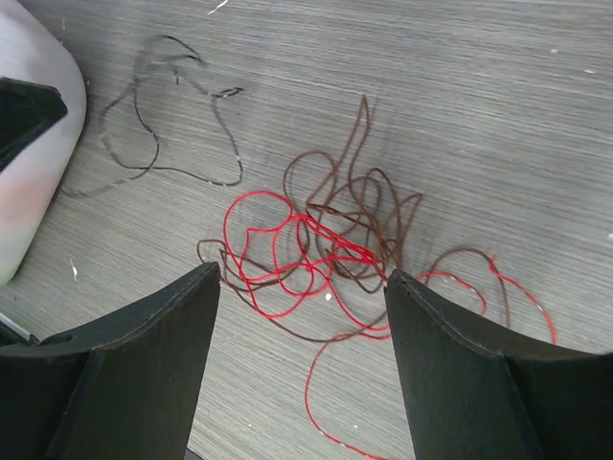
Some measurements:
how far is the point at (184,298) from the point at (119,52) in real life
Use a full sentence. -> A straight line from the point at (119,52) to the point at (184,298) would be 318 millimetres long.
what is distance of the point at (475,66) to the camera
Use a full sentence. -> In camera coordinates, the point at (475,66) has a depth of 223 millimetres.
Report the depth value at the point at (49,249). Use a full sentence. -> The point at (49,249) sits 394 millimetres from the camera.
How far does the camera sit from the point at (184,298)? Use a full sentence. -> The depth of the point at (184,298) is 109 millimetres.
Is the point at (119,52) nearer than 200 millimetres to the camera or not? -> No
If I'm looking through this camera, how far away is the point at (177,264)? Use a full sentence. -> The camera sees the point at (177,264) at a depth of 326 millimetres.
So is the point at (592,245) further from the camera than 440 millimetres, would you say? -> No
